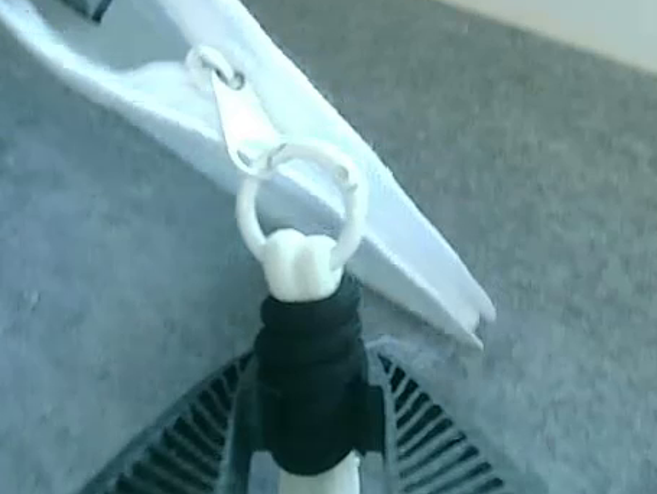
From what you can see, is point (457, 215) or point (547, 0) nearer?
point (457, 215)

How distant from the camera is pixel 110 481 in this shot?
89 millimetres

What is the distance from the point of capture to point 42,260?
0.310 metres

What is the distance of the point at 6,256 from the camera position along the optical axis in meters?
0.312

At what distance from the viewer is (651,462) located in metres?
0.243

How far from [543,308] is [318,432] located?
0.200 meters

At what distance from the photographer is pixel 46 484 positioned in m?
0.244

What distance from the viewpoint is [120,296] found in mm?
298

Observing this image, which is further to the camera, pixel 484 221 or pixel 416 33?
pixel 416 33

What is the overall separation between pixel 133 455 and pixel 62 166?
0.288 m

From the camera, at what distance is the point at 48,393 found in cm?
26.8

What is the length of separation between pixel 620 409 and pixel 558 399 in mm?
24

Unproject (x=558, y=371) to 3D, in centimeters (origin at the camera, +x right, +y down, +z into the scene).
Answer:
(9.6, 5.2, 26.9)

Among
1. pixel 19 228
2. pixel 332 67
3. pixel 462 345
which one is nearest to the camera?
pixel 462 345

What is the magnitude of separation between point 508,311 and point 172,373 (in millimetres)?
148

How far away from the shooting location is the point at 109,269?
30.8 centimetres

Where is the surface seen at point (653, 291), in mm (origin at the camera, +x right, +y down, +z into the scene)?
(150, 20, 296)
